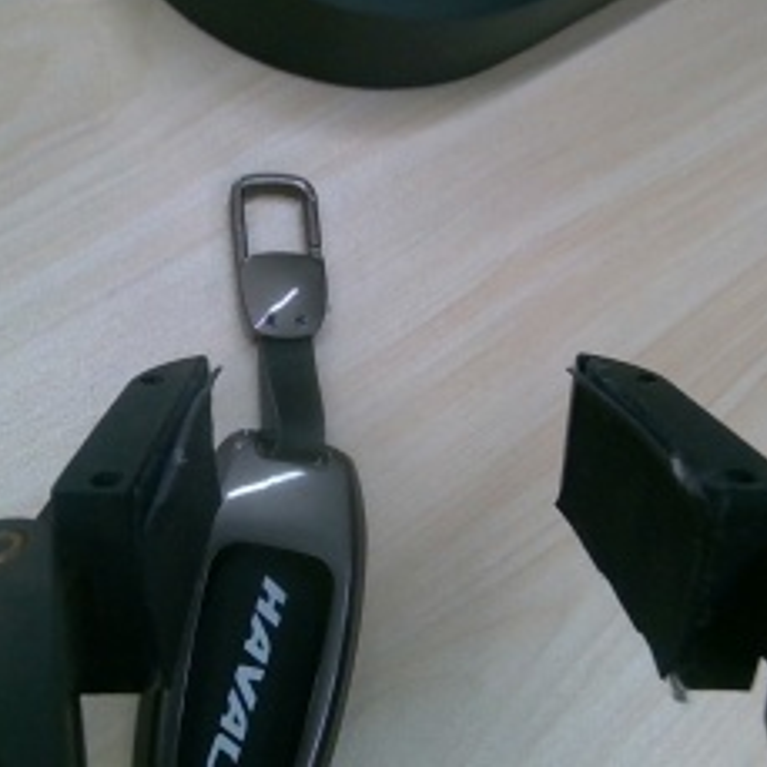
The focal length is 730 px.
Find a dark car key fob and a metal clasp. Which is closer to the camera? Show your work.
Dark car key fob: pixel (246, 708), depth ≈ 13.7 cm
Metal clasp: pixel (279, 276), depth ≈ 16.8 cm
Comparison: 13.7 < 16.8
Answer: dark car key fob
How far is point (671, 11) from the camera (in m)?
0.22
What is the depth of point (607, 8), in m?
0.22
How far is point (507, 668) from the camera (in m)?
0.17
